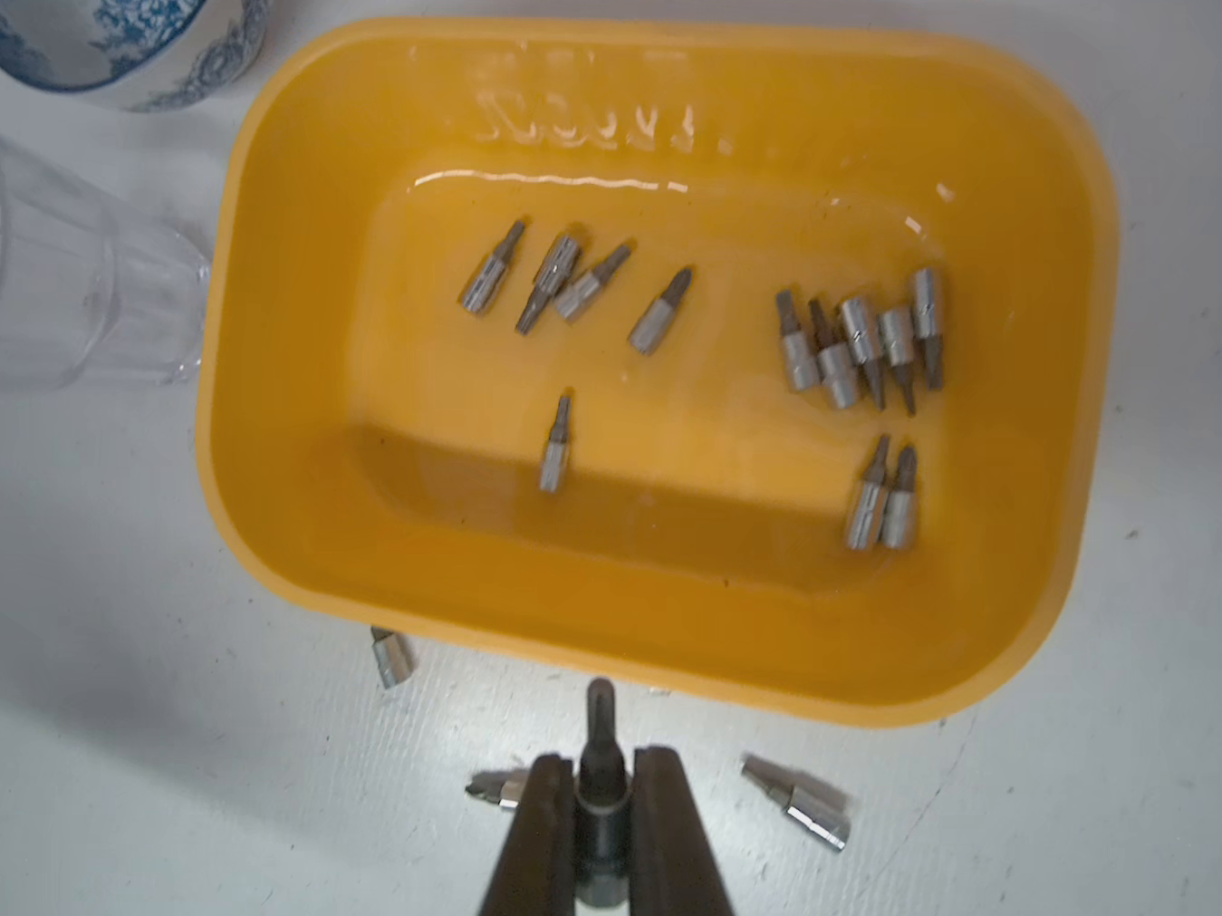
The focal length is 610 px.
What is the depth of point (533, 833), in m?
0.072
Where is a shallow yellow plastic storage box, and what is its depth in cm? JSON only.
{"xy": [821, 161], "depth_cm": 20.5}
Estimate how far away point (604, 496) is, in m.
0.226
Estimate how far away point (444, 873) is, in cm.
23.4
